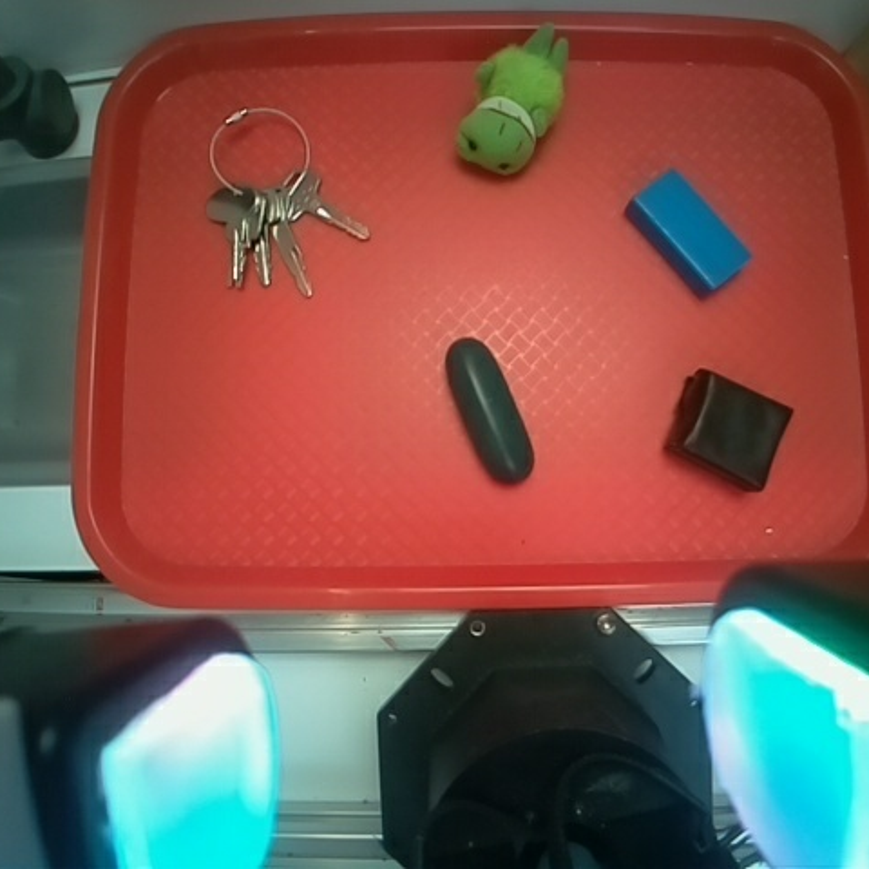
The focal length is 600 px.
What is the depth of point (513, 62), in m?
0.271
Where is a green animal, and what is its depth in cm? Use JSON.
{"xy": [513, 105], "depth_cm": 26.8}
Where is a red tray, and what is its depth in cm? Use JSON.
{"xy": [310, 489], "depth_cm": 27.8}
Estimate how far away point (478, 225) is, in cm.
29.2
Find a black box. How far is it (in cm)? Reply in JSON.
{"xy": [732, 426], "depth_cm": 26.0}
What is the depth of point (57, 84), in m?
0.283
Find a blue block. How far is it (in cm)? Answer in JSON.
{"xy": [687, 230], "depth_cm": 28.0}
